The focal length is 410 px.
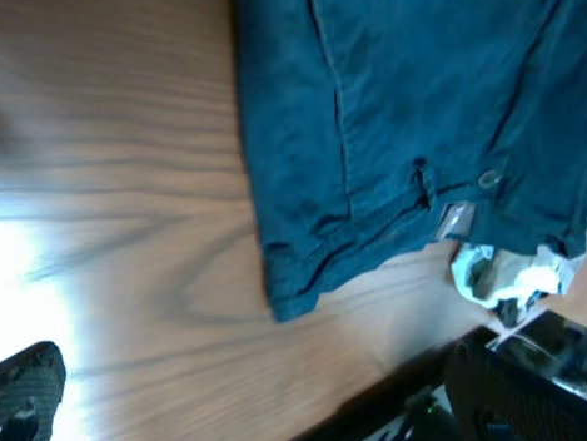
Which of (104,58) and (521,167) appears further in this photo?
(521,167)

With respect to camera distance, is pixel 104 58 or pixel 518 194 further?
pixel 518 194

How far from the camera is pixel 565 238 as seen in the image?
0.405 metres

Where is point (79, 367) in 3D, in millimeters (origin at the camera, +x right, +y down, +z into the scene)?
(-91, 62, 164)

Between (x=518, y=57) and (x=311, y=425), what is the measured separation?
1.058 ft

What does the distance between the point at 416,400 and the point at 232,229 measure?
30.2 cm

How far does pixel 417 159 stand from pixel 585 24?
203mm

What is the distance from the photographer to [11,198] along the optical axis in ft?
0.404

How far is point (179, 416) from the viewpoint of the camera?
0.716 feet

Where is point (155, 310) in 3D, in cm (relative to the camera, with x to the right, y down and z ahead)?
(-6.3, 4.1, 18.0)

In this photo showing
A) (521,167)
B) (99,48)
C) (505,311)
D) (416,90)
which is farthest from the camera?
(505,311)

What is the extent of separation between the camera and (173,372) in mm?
203

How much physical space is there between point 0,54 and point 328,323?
0.794ft

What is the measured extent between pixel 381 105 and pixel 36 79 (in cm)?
17.2

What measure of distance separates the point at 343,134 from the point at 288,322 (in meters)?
0.119

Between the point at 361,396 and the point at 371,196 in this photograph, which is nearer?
the point at 371,196

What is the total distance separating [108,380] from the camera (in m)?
0.176

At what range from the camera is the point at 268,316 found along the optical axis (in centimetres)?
23.9

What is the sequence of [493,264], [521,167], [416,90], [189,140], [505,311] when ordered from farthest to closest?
[505,311], [493,264], [521,167], [416,90], [189,140]

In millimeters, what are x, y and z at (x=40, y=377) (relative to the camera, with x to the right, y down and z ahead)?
(-54, 34, 82)

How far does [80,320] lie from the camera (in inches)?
6.15

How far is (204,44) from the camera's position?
150 mm

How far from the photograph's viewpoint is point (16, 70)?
0.112 metres
